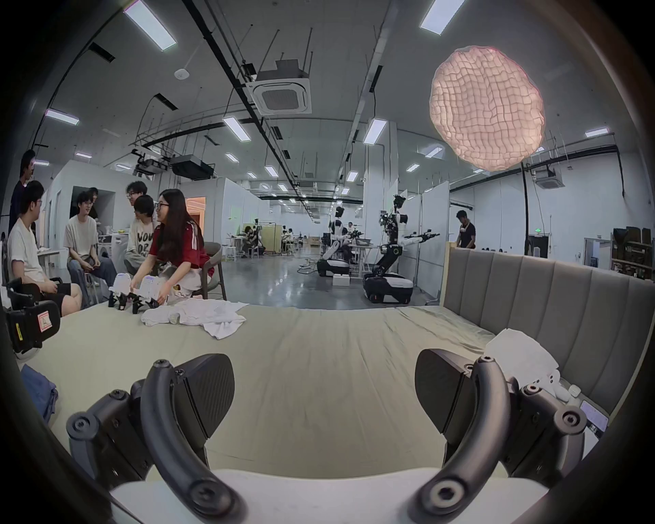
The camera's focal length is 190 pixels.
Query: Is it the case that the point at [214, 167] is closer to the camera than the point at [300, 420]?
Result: no
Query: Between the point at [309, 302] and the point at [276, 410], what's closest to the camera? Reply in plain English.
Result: Closer: the point at [276, 410]
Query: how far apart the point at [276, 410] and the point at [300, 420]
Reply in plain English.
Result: Straight line: 0.06 metres.
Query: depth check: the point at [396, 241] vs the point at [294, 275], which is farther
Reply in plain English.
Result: The point at [294, 275] sits farther back.
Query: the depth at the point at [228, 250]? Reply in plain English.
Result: It's 5.91 metres away.
